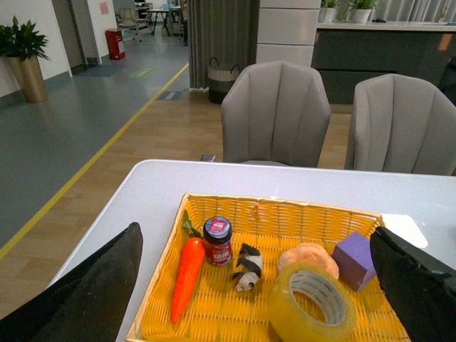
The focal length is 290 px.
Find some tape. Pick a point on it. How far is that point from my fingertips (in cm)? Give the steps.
Where the fingertips would meet: at (252, 234), depth ~ 10.2 cm
Tape: at (285, 323), depth ~ 35.5 cm
Ahead = object depth - fingertip depth = 35.5 - 10.2 = 25.3 cm
Right of the fingertips ~ 6.4 cm
Down from the fingertips ~ 16.5 cm
Distance = sqrt(ahead**2 + right**2 + down**2) = sqrt(25.3**2 + 6.4**2 + 16.5**2) = 30.9 cm
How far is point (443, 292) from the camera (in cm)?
6.9
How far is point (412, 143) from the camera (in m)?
0.992
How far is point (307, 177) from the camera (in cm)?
78.7
